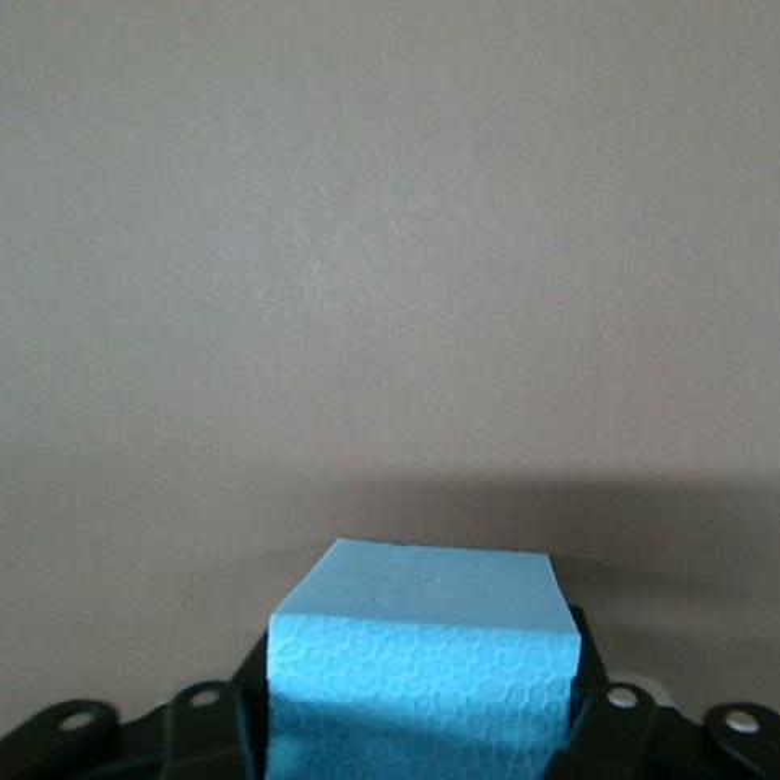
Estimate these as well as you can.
How far are the pincers' tips from the sky-blue block near x=424, y=662? Measure in millimeters. Number only. 41
